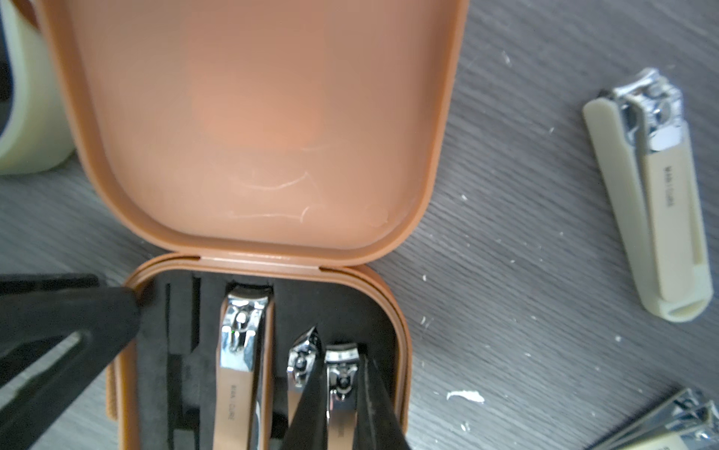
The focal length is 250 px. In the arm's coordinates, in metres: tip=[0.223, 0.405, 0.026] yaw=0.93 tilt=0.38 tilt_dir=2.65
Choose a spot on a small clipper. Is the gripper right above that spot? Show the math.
Small clipper: pixel (342, 384)
Going straight down, the gripper lands at: (352, 370)
Gap right in the image ≈ -0.003 m
Gap up in the image ≈ 0.000 m
Image right, in the arm's axes = (cos(yaw), sin(yaw)) = (cos(0.93), sin(0.93)) = (0.598, 0.802)
Image up, in the arm's axes = (-sin(yaw), cos(yaw)) = (-0.802, 0.598)
Move = gap right × image right + gap up × image up = -0.003 × (0.598, 0.802) + 0.000 × (-0.802, 0.598) = (-0.002, -0.002) m
New position = tip + move = (0.223, 0.405) + (-0.002, -0.002) = (0.221, 0.403) m
Length of the move = √((-0.002)² + (-0.002)²) = 0.003 m
Lined up (within 0.02 m)? 0.003 < 0.02, so yes
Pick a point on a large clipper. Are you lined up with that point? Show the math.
Large clipper: pixel (241, 350)
Going straight down, the gripper lands at: (352, 370)
Gap right in the image ≈ -0.038 m
Gap up in the image ≈ 0.011 m
Image right, in the arm's axes = (cos(yaw), sin(yaw)) = (cos(0.93), sin(0.93)) = (0.598, 0.802)
Image up, in the arm's axes = (-sin(yaw), cos(yaw)) = (-0.802, 0.598)
Move = gap right × image right + gap up × image up = -0.038 × (0.598, 0.802) + 0.011 × (-0.802, 0.598) = (-0.032, -0.024) m
New position = tip + move = (0.223, 0.405) + (-0.032, -0.024) = (0.191, 0.381) m
Length of the move = √((-0.032)² + (-0.024)²) = 0.040 m
Lined up (within 0.02 m)? 0.040 ≥ 0.02, so no
